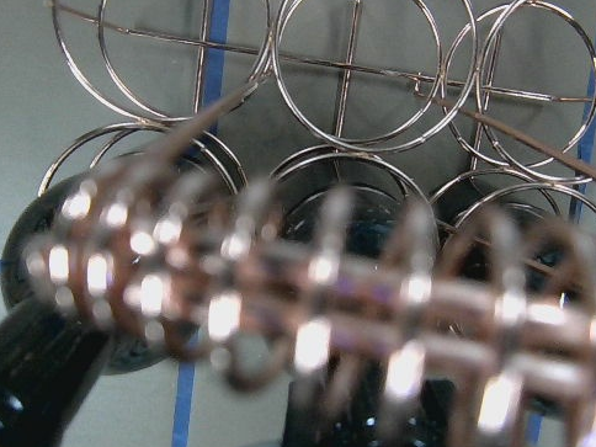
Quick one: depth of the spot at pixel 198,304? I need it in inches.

4.0

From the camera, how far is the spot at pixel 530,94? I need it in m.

0.345

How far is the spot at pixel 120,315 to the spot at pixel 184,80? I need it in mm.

231

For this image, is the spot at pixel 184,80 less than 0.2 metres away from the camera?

nope

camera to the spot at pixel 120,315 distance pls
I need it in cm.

14.1

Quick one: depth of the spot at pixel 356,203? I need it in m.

0.179

